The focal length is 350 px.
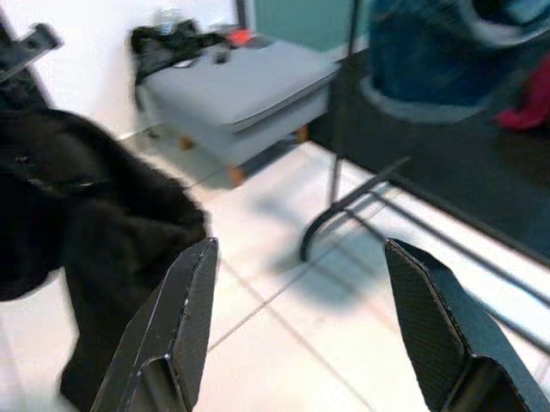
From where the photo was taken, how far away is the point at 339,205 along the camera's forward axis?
91.4cm

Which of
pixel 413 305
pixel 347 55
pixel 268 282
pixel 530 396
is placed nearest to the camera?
pixel 530 396

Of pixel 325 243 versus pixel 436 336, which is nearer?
pixel 436 336

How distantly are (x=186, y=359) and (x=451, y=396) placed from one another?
0.057 meters

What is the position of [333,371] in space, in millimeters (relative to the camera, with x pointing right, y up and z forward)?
(135, -383, 776)

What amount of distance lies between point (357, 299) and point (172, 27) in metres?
1.025

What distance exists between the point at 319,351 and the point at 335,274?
0.212 m

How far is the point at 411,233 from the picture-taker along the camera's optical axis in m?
1.016

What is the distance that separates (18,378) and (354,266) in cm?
85.4

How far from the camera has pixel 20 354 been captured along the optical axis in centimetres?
83.1

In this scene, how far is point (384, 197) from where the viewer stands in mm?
1129

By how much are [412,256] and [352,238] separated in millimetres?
950

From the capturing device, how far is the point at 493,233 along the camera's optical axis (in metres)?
0.982

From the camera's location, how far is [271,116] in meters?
1.039

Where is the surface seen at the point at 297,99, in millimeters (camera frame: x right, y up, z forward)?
(74, 314, 1075)

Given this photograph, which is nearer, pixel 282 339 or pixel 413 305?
pixel 413 305

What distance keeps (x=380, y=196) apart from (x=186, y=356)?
3.613 feet

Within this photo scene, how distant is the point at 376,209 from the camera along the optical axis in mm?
1097

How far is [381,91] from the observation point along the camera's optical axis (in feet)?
1.803

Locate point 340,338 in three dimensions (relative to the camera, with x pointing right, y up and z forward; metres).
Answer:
(0.160, -0.328, 0.825)

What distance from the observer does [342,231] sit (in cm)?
104.2

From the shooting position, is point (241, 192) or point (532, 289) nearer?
point (532, 289)

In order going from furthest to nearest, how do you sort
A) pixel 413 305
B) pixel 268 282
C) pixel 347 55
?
pixel 268 282 → pixel 347 55 → pixel 413 305
